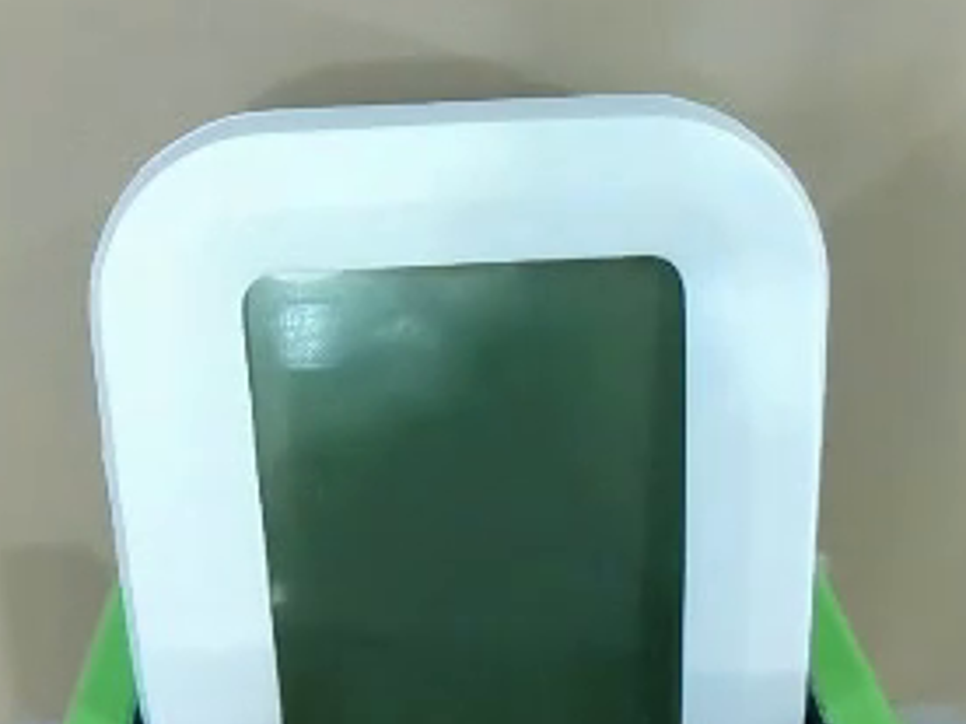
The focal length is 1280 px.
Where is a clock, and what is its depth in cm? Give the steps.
Location: (463, 543)
Edge pixels: (120, 570), (810, 560)
Size in the image = √((810 − 120)² + (570 − 560)²) = 690 px
Actual size ≈ 6.5 cm
Distance from the camera = focal length × actual size / size in the image = 1280 × 6.5 / 690 = 12.1 cm
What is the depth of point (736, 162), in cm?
10.8
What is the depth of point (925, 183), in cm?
16.5
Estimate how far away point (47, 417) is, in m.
0.162
